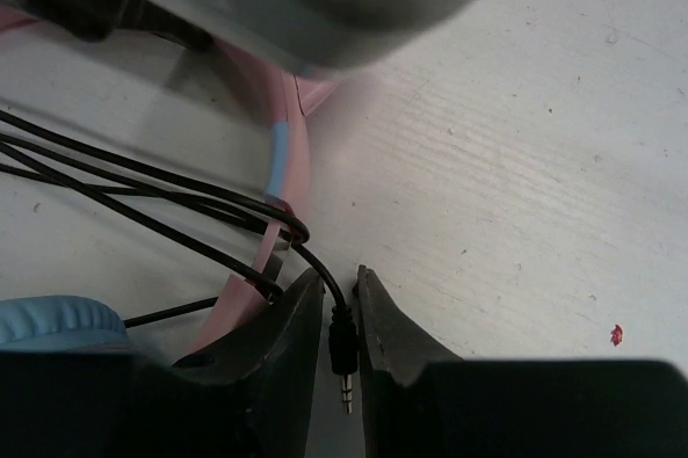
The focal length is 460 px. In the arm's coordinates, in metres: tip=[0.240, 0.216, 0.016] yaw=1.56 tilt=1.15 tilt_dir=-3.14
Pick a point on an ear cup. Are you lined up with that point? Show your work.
Ear cup: pixel (57, 322)
Where the gripper would land, going straight down: (338, 282)
Gap right in the picture ≈ -0.070 m
Gap up in the picture ≈ -0.017 m
Picture right, in the arm's axes = (cos(yaw), sin(yaw)) = (cos(1.56), sin(1.56)) = (0.011, 1.000)
Picture up, in the arm's axes = (-sin(yaw), cos(yaw)) = (-1.000, 0.011)
Move = gap right * picture right + gap up * picture up = -0.070 * (0.011, 1.000) + (-0.017) * (-1.000, 0.011) = (0.016, -0.070) m
Target = tip + move = (0.240, 0.216) + (0.016, -0.070) = (0.256, 0.146) m
Distance to move = sqrt(0.016^2 + (-0.070)^2) = 0.072 m
Lined up (within 0.02 m)? 0.072 >= 0.02, so no
